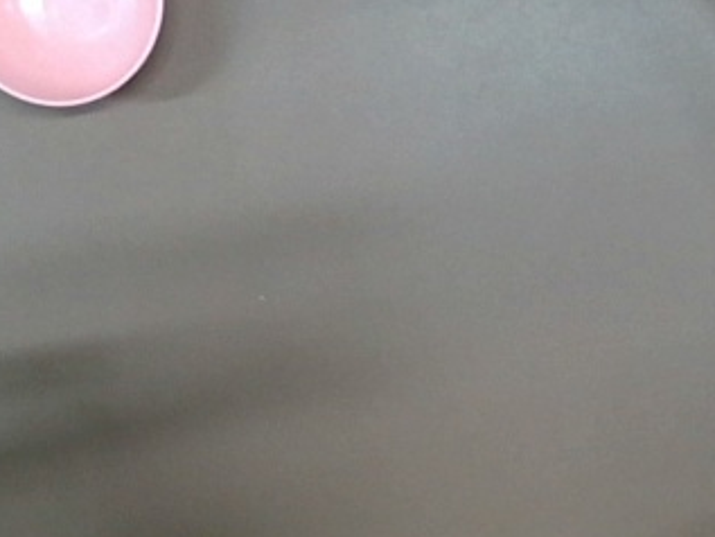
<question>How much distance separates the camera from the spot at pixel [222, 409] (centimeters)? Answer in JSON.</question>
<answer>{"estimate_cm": 63.7}</answer>
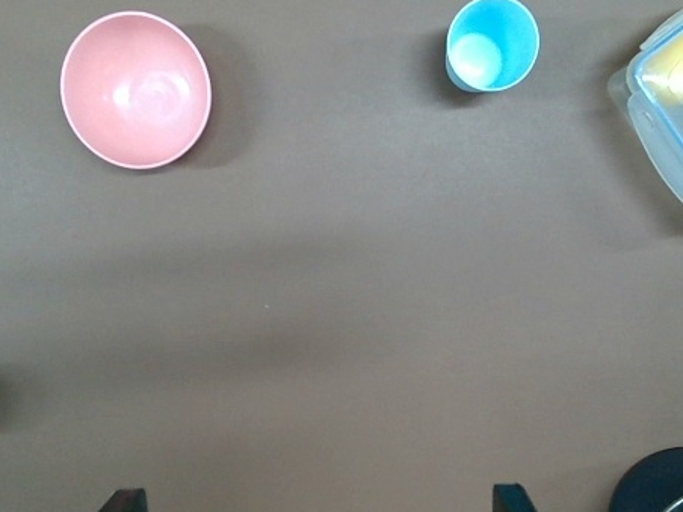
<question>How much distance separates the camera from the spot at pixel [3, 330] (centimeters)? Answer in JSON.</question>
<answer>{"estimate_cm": 62.0}</answer>
